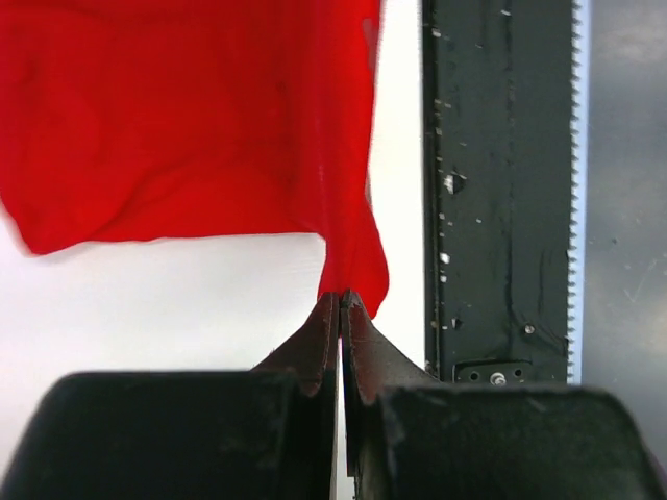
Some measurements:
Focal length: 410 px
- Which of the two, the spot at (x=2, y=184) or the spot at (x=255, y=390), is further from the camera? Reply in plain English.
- It would be the spot at (x=2, y=184).
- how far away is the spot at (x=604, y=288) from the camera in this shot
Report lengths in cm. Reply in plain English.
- 36.2 cm, roughly.
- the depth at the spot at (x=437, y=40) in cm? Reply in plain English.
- It's about 32.8 cm away.
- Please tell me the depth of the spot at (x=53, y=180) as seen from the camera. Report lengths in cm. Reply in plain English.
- Looks like 32.1 cm.
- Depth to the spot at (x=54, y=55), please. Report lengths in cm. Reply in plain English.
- I'd say 31.0 cm.
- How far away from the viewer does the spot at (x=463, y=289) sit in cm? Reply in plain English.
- Somewhere near 35.6 cm.
